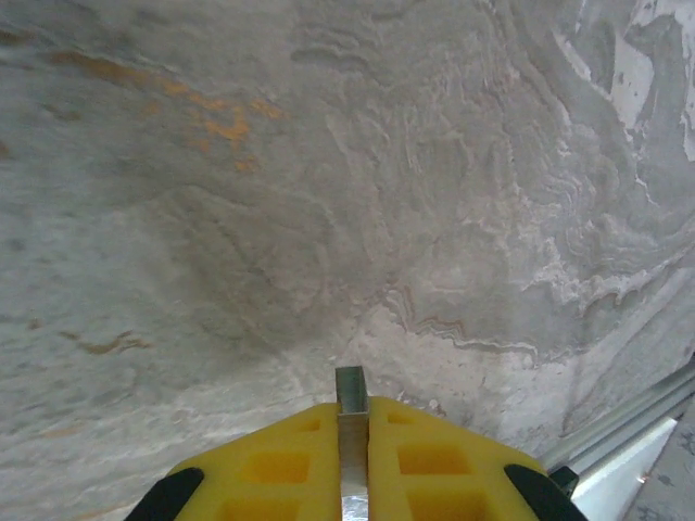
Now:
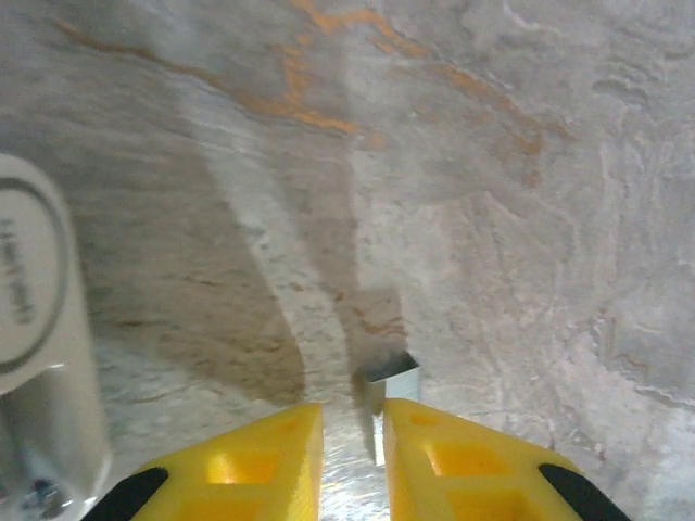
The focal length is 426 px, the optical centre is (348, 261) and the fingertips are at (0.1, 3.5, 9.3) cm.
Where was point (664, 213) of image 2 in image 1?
[429, 177]
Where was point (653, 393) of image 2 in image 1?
[476, 345]
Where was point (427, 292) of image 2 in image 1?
[156, 300]
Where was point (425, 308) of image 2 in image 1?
[160, 317]
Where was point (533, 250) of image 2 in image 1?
[280, 236]
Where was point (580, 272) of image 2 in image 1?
[349, 250]
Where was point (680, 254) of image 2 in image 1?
[462, 214]
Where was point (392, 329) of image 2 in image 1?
[125, 344]
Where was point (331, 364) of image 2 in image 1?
[57, 393]
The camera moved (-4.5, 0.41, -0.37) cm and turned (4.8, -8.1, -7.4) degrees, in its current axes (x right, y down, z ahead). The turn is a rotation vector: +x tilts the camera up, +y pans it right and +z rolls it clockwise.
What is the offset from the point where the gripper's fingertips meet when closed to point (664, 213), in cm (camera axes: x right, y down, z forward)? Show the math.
Match in image 1: (429, 177)
Lens distortion: small
With the camera's turn undone = (429, 177) rotated by (-4.8, 8.1, 7.4) degrees = (500, 226)
Disparity in x = 500 − 664 = -164 px
Pixels from centre = 500 − 348 = 152 px
Depth = (focal length × move right − pixels from centre × move ahead) ÷ disparity = (426 × (-4.5) − 152 × (-0.37)) ÷ (-164) = (-1917 − (-56.24)) ÷ (-164) = -1860.76 ÷ (-164) = 11.3 cm
Right of the camera = (x − centre x) × depth ÷ focal length = (664 − 348) × 11.3 ÷ 426 = 8.4 cm
Down from the camera = (y − centre y) × depth ÷ focal length = (213 − 261) × 11.3 ÷ 426 = -1.3 cm
Offset = (right, down, depth) − fingertips = (8.4, -1.3, 11.3) − (0.1, 3.5, 9.3) = (8.3, -4.8, 2.0) cm
Between the fingers? no
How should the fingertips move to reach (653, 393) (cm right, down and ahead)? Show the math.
Match in image 1: (476, 345)
Lens distortion: small
With the camera's turn undone = (476, 345) rotated by (-4.8, 8.1, 7.4) degrees = (533, 410)
Disparity in x = 533 − 653 = -120 px
Pixels from centre = 533 − 348 = 185 px
Depth = (focal length × move right − pixels from centre × move ahead) ÷ disparity = (426 × (-4.5) − 185 × (-0.37)) ÷ (-120) = (-1917 − (-68.45)) ÷ (-120) = -1848.55 ÷ (-120) = 15.4 cm
Right of the camera ≈ 11.2 cm
Down from the camera ≈ 4.9 cm
Offset = (right, down, depth) − fingertips = (11.2, 4.9, 15.4) − (0.1, 3.5, 9.3) = (11.1, 1.4, 6.1) cm
Between the fingers? no
